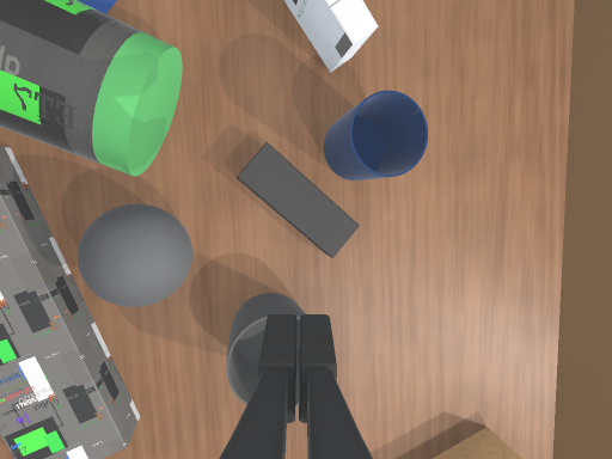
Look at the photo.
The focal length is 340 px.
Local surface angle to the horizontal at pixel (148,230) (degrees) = 43
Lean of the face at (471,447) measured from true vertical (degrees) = 0
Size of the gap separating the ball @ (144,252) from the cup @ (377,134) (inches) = 4
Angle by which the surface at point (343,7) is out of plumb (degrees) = 90
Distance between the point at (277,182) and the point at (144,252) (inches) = 3
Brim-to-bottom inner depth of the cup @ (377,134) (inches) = 2
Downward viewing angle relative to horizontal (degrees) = 77
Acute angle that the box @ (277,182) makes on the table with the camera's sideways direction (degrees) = 41
